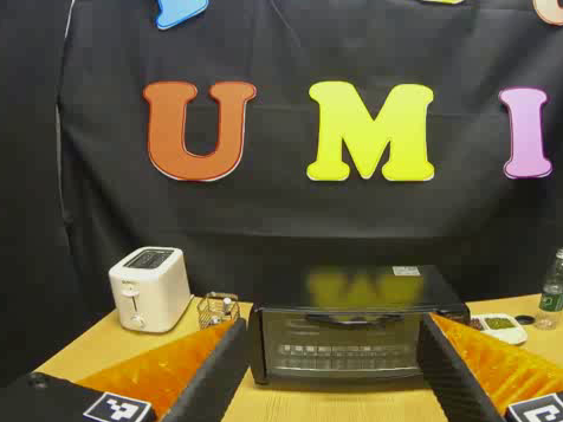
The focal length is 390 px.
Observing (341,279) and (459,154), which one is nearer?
(341,279)

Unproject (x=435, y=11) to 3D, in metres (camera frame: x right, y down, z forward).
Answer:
(0.434, -0.655, 0.883)

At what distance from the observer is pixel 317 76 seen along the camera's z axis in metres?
0.965

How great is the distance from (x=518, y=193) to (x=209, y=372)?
1.074 metres

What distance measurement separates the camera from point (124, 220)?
1.010 metres

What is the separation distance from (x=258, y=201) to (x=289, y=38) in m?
0.524

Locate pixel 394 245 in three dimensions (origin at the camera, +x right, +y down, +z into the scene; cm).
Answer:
(30.3, 11.1, 99.4)

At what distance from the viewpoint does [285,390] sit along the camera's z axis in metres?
0.594

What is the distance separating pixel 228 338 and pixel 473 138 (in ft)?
3.281

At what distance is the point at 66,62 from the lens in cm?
89.5

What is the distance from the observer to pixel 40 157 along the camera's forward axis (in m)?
0.869

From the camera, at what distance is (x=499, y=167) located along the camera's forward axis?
0.921 meters

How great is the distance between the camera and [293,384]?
1.892ft

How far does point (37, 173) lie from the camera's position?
86.5cm

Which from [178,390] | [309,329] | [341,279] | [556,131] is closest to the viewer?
[178,390]

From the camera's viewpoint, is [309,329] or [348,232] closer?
[309,329]

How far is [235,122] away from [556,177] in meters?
0.959
